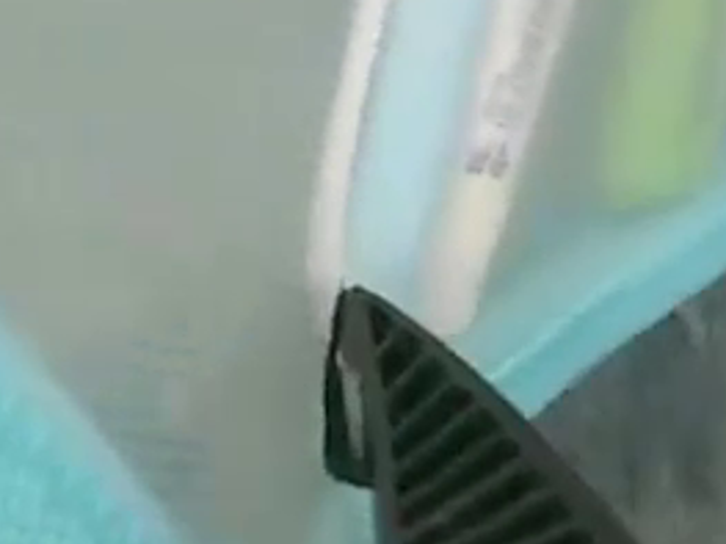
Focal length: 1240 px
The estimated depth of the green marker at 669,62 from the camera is 17.3cm.
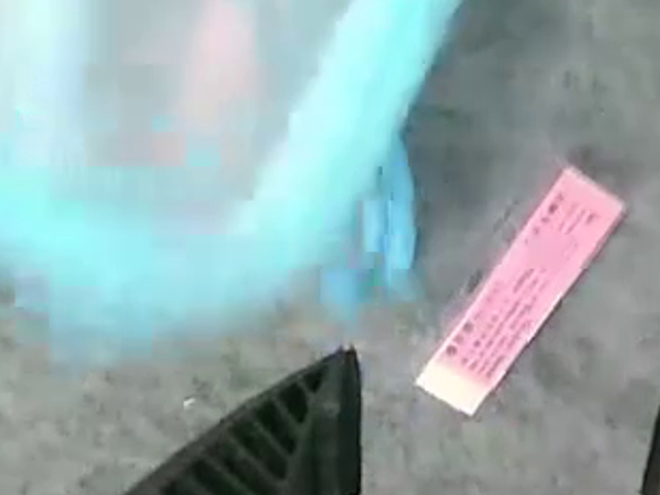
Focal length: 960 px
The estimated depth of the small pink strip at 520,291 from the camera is 20.6cm.
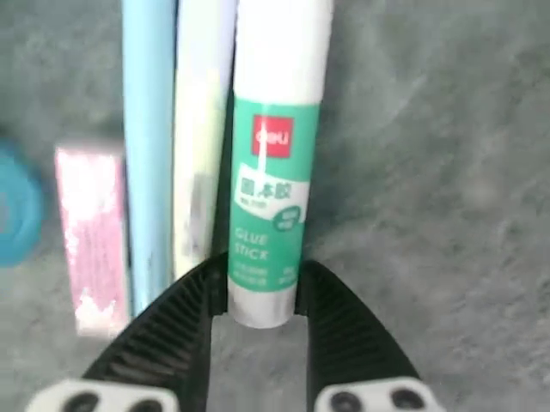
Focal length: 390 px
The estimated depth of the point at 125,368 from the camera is 8.2cm.
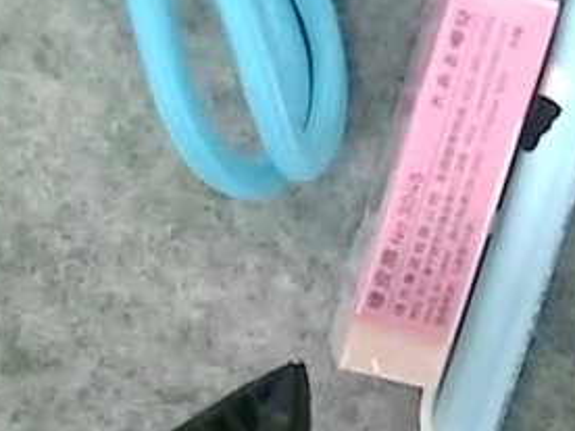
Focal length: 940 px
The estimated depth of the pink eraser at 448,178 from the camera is 13.3cm.
